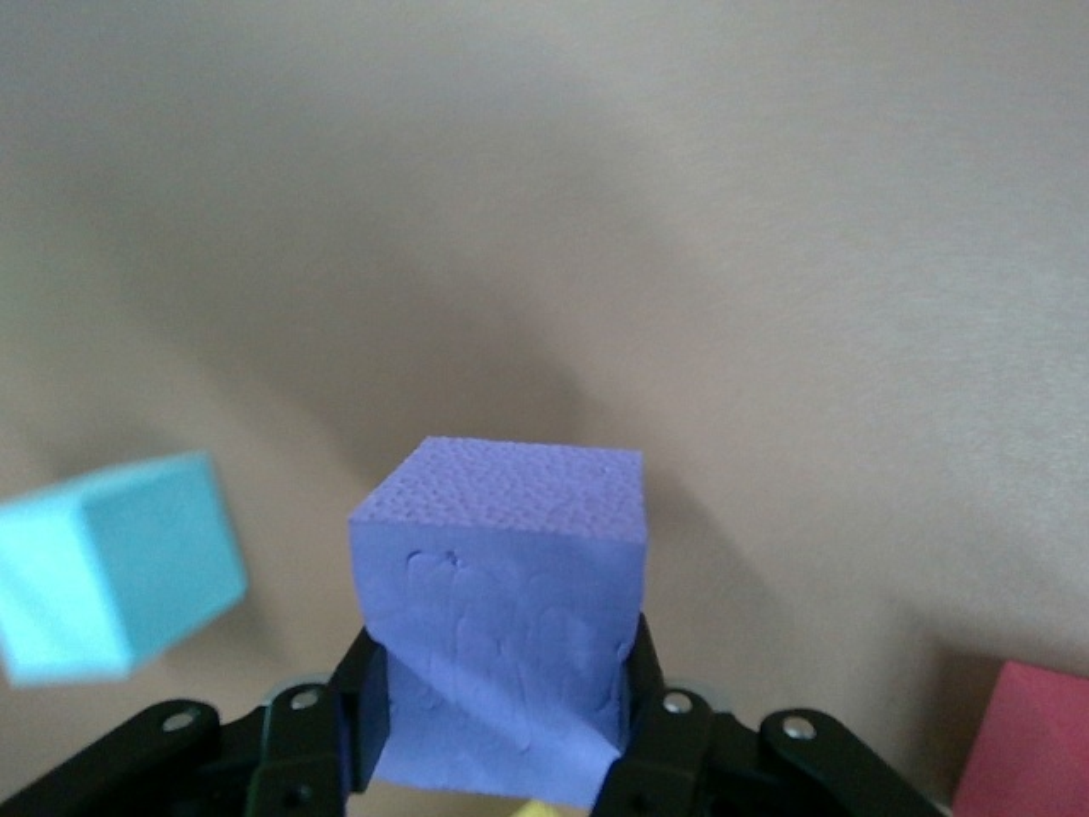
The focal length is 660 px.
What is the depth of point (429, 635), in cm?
13.2
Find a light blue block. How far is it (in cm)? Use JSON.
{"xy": [119, 557], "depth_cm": 22.4}
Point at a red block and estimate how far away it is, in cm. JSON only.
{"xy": [1026, 770], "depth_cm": 18.4}
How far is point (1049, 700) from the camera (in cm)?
18.9
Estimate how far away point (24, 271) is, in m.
0.272
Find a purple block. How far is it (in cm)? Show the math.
Pixel: (501, 552)
Edges: (363, 610), (636, 631)
Apparent span = sqrt((636 - 363)^2 + (631 - 610)^2) = 274 px
Physical span: about 5.4 cm
Depth = focal length * physical span / apparent span = 660 * 5.4 / 274 = 13.0 cm
